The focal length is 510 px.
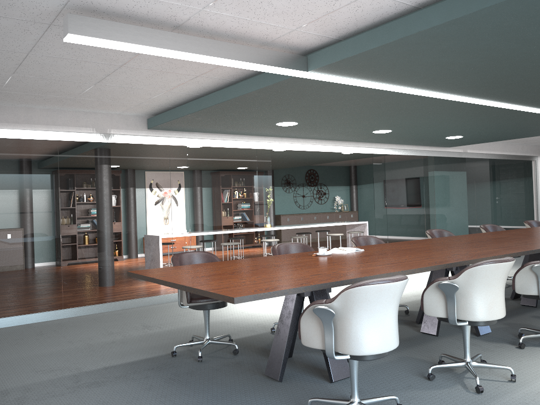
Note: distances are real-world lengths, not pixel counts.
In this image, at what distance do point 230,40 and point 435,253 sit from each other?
2142 millimetres

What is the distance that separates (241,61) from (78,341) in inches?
111

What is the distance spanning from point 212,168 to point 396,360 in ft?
12.1

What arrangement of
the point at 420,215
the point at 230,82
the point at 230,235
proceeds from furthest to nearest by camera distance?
the point at 420,215 → the point at 230,235 → the point at 230,82

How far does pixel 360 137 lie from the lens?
24.0ft

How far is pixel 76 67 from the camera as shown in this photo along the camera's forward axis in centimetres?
379

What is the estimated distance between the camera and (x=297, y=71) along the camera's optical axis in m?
3.48

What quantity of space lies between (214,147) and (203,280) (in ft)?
12.5

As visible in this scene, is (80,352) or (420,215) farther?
(420,215)

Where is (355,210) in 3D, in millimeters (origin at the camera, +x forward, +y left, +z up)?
(15792, -2658, -240)

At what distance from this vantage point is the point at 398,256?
12.2 feet

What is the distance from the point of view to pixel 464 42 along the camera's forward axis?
9.79 feet

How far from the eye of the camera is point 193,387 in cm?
319

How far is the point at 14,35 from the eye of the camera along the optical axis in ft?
10.1

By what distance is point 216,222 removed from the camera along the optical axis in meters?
6.51

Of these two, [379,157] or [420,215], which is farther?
[420,215]

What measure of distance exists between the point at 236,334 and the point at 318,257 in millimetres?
1147

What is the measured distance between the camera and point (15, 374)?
3.59 m

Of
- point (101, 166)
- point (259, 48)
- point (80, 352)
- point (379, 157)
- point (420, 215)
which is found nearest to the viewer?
point (259, 48)

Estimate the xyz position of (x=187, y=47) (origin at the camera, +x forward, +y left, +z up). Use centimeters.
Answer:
(300, 49, 91)

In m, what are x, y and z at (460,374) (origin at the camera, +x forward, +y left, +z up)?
(3.25, -1.21, -1.09)

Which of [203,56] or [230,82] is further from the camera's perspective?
[230,82]

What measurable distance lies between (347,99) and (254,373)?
2.47 meters
